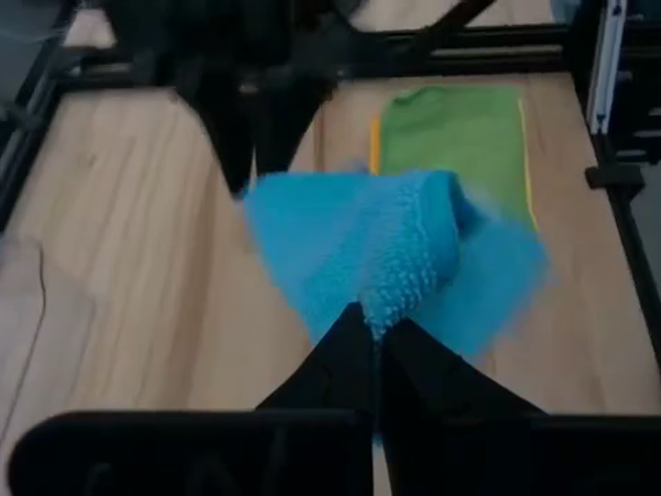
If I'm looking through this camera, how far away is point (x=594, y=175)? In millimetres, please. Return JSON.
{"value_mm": 507}
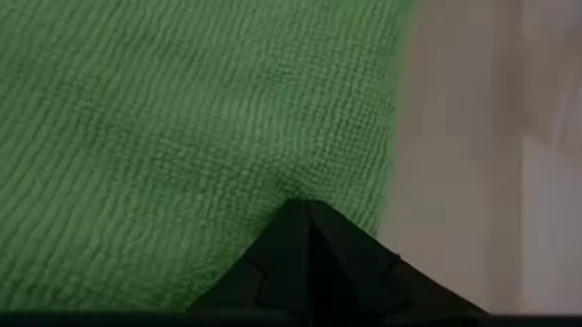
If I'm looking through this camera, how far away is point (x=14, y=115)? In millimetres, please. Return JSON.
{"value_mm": 87}
